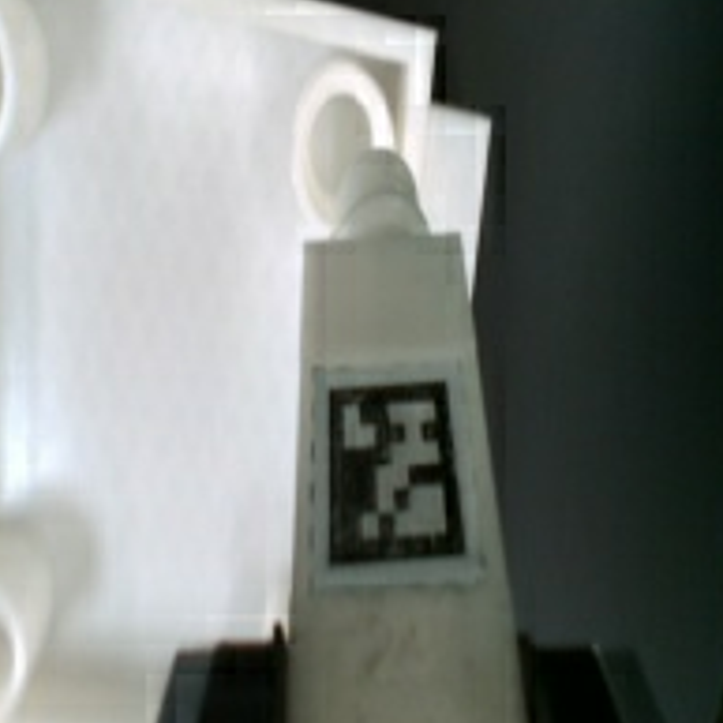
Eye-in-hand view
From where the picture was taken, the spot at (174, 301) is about 21 cm away.
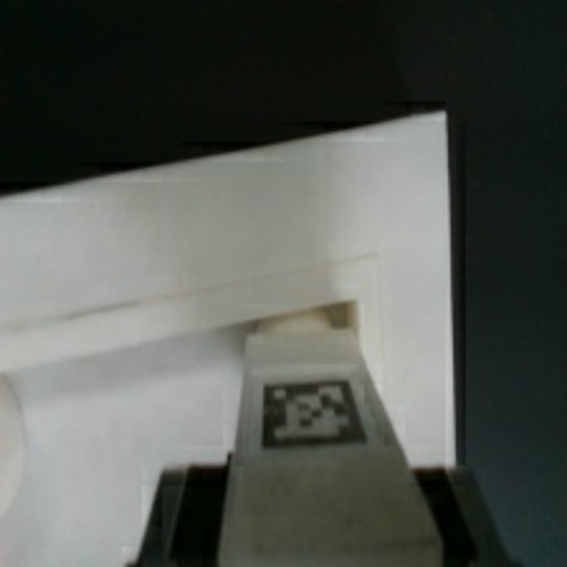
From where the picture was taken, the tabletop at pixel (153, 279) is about 11 cm away.
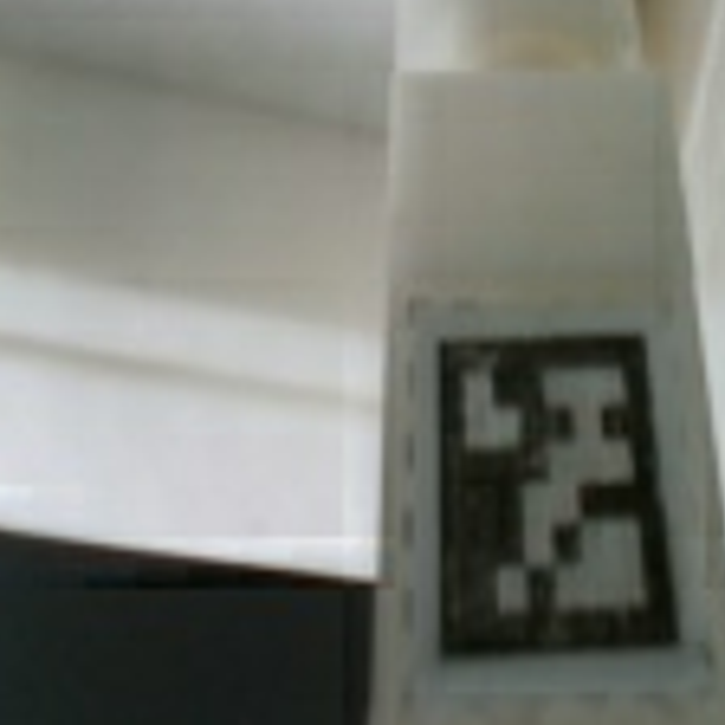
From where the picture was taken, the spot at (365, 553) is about 16 cm away.
